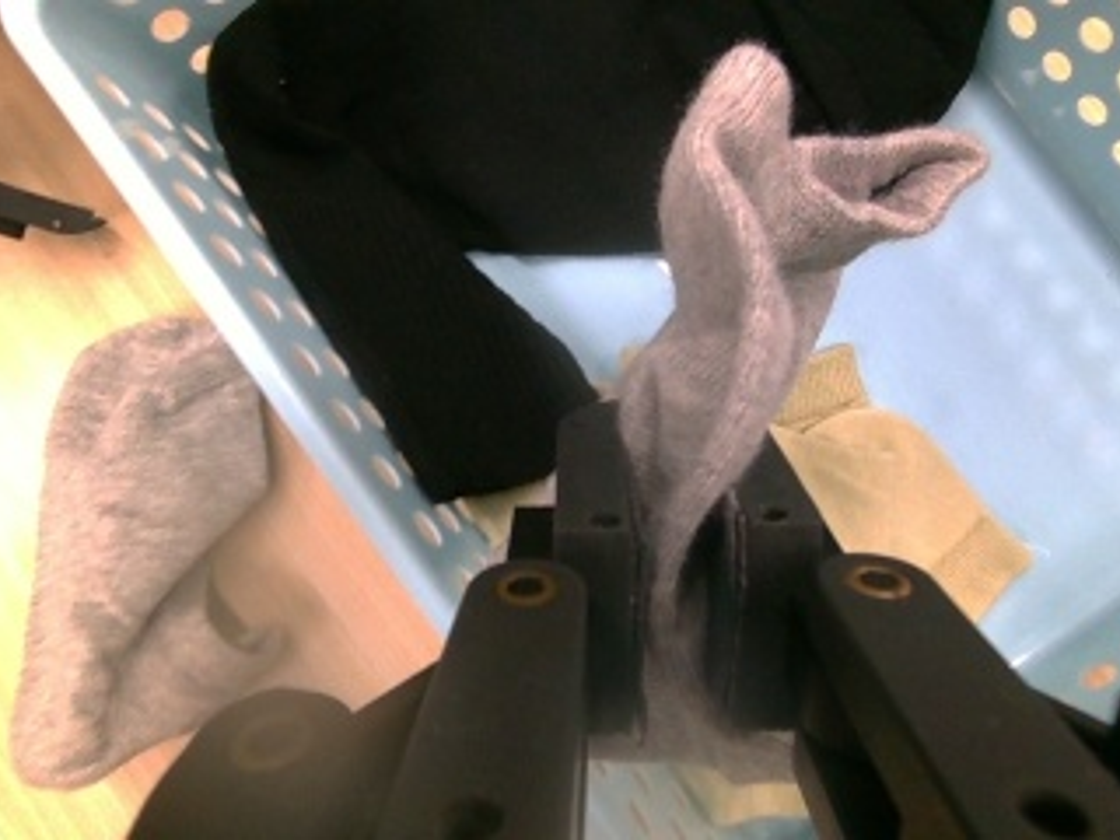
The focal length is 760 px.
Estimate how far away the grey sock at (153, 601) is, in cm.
21.6
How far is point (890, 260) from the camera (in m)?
0.224
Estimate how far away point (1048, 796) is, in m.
0.047
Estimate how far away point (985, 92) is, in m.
0.224
